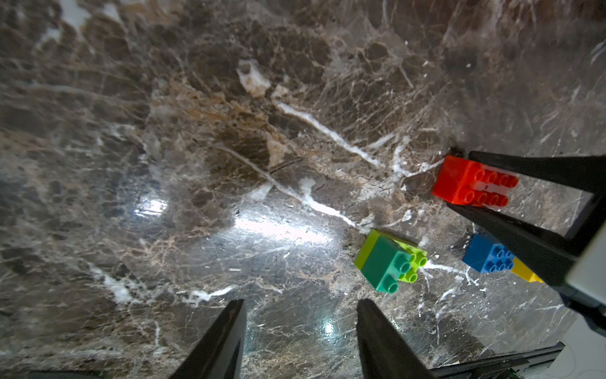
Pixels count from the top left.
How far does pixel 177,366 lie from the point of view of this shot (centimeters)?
14.8 centimeters
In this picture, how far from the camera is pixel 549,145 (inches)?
8.5 inches
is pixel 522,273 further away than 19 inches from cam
no
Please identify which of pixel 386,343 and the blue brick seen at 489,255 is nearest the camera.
pixel 386,343
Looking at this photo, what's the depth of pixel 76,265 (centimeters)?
10.6 centimeters
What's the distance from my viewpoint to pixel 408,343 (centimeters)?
25.1 centimeters
